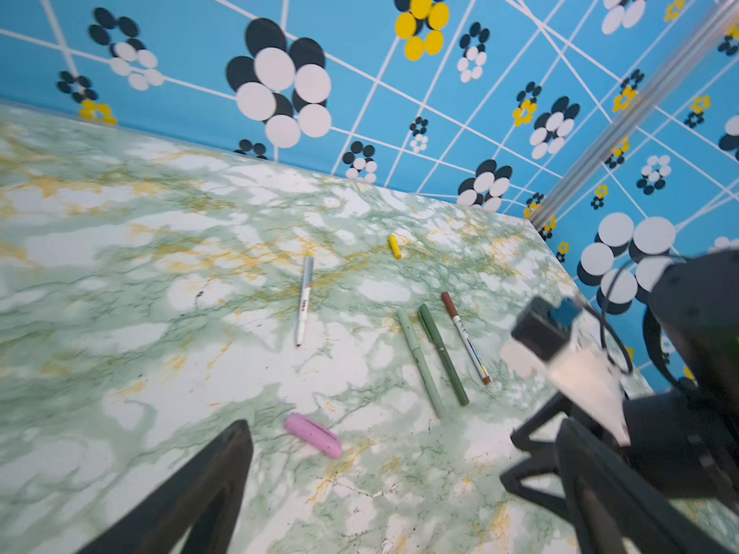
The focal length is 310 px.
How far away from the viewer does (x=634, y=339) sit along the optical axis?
25.66 inches

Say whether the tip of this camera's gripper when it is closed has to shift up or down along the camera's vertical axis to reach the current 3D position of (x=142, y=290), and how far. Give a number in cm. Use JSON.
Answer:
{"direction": "up", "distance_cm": 3.4}

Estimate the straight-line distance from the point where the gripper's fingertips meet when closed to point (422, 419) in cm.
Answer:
29.1

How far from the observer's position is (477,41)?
1.606 ft

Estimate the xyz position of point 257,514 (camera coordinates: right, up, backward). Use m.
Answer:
(-0.085, -0.173, -0.265)

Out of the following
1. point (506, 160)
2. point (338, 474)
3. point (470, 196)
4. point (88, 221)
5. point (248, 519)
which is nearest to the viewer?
point (248, 519)

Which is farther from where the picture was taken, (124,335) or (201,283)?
(201,283)

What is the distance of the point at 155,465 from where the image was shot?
26.3 centimetres

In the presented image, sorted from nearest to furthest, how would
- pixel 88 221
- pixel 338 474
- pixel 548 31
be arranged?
pixel 338 474 < pixel 88 221 < pixel 548 31

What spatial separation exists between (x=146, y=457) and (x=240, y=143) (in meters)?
0.437

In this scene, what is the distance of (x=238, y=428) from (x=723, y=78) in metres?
0.952

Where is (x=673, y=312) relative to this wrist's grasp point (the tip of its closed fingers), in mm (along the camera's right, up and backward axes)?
(143, 27, -45)

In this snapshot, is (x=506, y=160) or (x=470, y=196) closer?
(x=506, y=160)

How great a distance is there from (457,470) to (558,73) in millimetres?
678

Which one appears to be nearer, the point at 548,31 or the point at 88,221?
the point at 88,221

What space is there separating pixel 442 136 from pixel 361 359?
45.9 centimetres

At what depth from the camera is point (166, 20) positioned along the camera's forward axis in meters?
0.403

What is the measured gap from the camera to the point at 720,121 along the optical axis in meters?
0.527

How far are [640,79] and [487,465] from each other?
0.817 metres

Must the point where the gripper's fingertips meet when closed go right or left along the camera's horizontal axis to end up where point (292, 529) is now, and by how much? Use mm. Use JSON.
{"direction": "left", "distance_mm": 69}

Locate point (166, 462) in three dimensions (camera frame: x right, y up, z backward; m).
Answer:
(-0.153, -0.132, -0.265)

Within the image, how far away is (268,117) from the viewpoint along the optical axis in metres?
0.514

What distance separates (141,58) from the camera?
0.427 m

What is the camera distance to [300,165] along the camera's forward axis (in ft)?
1.936

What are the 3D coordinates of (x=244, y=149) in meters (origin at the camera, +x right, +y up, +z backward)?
(-0.210, 0.206, -0.546)

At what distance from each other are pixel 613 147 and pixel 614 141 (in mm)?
18

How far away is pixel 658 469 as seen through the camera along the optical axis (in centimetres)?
17.2
